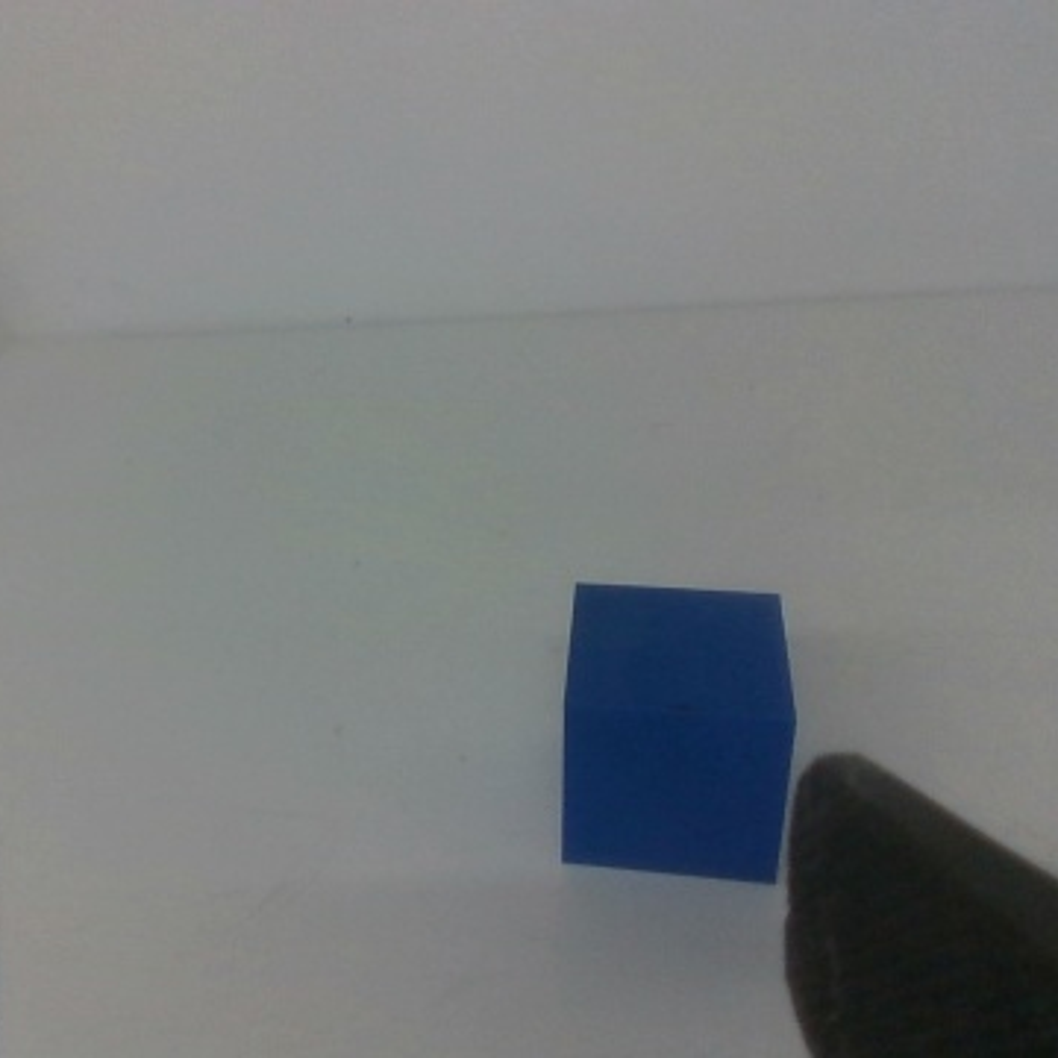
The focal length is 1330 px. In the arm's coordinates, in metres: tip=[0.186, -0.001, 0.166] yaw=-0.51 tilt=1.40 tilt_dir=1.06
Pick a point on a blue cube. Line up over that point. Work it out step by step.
Blue cube: pixel (680, 686)
Spot straight below the gripper: below the image
Error right in the image ≈ 0.067 m
Error up in the image ≈ 0.158 m
Image right, in the arm's axes = (cos(yaw), sin(yaw)) = (cos(-0.51), sin(-0.51)) = (0.873, -0.488)
Image up, in the arm's axes = (-sin(yaw), cos(yaw)) = (0.488, 0.873)
Move = error right × image right + error up × image up = 0.067 × (0.873, -0.488) + 0.158 × (0.488, 0.873) = (0.136, 0.105) m
Goal = tip + move = (0.186, -0.001) + (0.136, 0.105) = (0.322, 0.104) m
Distance to move = √(0.136² + 0.105²) = 0.172 m
Lined up before the move (within 0.02 m)? 0.172 ≥ 0.02, so no
